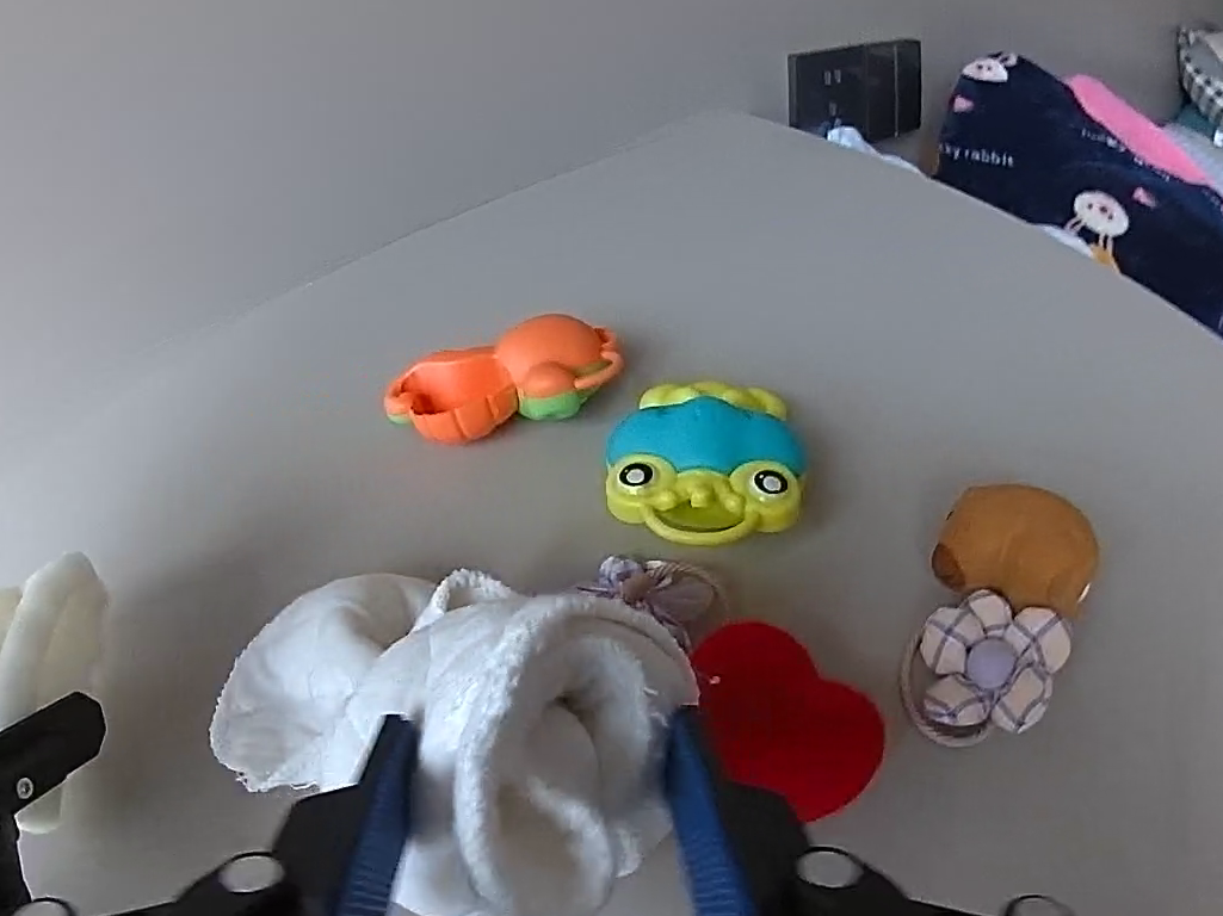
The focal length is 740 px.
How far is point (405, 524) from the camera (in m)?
0.222
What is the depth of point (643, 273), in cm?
29.4
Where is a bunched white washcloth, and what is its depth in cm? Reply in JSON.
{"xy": [526, 763], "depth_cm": 10.5}
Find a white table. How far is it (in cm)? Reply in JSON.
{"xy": [1075, 321], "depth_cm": 24.0}
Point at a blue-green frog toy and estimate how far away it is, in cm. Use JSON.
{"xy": [706, 460], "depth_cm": 18.3}
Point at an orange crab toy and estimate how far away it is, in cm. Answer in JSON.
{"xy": [504, 379], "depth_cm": 22.4}
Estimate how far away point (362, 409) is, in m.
0.263
